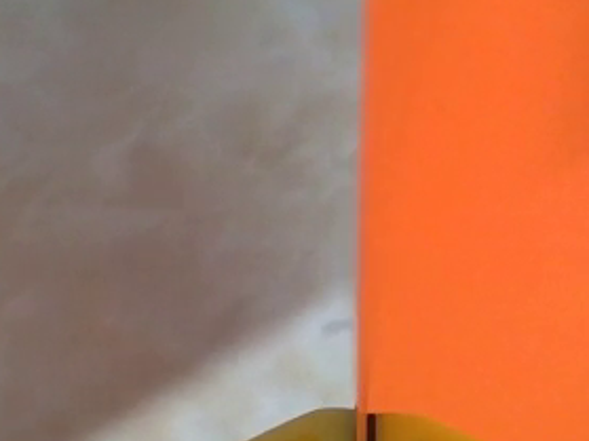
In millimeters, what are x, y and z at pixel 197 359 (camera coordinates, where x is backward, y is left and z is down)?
(-265, 30, 43)

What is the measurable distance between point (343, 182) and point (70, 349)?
0.13m

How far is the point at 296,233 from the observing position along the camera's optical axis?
1.000ft

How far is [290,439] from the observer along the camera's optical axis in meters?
0.09

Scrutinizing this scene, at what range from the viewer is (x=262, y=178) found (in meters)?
0.30

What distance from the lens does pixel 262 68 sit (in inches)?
12.22

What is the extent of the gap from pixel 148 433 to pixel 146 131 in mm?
92

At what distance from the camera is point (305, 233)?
0.31 metres

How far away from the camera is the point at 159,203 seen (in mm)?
266

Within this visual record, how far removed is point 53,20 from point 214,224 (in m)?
0.08

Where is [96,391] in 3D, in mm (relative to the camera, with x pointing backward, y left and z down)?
(-240, 55, 47)

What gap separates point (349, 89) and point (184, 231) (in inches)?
4.27

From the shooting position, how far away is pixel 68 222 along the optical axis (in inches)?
9.59

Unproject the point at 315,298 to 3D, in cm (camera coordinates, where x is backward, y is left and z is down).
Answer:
(-30.5, -0.8, 2.8)

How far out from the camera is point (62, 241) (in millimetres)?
242

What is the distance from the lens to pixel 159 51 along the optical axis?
27.8cm
